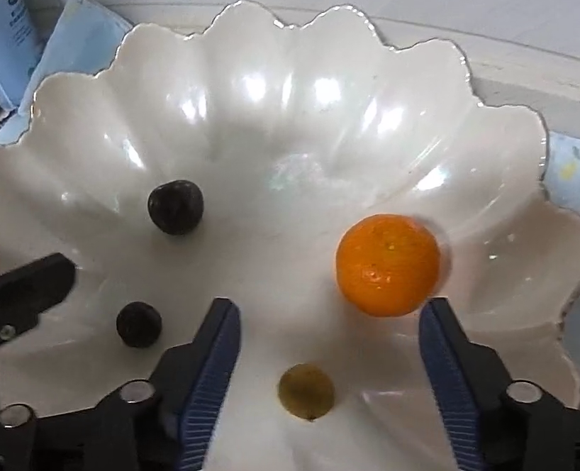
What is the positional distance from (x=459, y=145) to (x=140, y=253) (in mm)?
168

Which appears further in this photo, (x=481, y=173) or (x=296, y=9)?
(x=296, y=9)

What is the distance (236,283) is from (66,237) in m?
0.099

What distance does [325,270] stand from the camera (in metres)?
0.206

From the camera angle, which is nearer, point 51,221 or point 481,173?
point 481,173

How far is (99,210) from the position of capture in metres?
0.230

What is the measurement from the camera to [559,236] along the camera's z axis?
14.1cm

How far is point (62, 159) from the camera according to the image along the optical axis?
0.223m

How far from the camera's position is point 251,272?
210mm

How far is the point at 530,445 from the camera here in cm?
6.2

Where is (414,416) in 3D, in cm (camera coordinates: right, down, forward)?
(4.6, 7.1, 15.4)

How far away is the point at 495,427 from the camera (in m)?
0.072

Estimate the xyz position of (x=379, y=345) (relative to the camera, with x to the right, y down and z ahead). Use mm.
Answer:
(38, 48, 183)

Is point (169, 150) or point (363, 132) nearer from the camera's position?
point (363, 132)

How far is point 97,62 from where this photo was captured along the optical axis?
0.289 m

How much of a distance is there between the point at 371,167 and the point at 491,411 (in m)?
0.167

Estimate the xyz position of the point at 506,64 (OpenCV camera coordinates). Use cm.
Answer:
(12.6, -9.8, 21.9)

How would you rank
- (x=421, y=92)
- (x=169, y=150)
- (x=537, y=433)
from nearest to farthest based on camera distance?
(x=537, y=433) → (x=421, y=92) → (x=169, y=150)

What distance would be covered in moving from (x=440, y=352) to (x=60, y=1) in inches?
14.25

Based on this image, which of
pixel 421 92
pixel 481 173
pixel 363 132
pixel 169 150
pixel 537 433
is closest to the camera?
pixel 537 433

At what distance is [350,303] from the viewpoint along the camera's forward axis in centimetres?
19.6

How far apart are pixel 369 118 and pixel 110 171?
15.0 centimetres

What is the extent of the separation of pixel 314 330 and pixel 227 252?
2.34 inches
